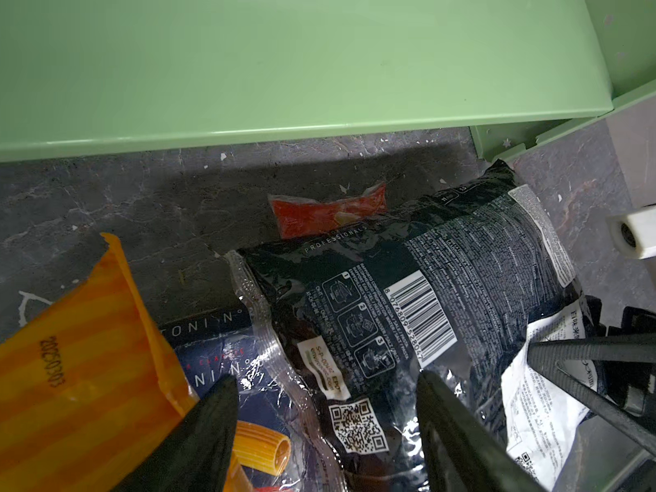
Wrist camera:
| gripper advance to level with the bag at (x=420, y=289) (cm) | 6 |
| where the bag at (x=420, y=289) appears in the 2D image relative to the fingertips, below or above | above |
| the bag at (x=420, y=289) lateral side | right |
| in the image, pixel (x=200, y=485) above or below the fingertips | below |
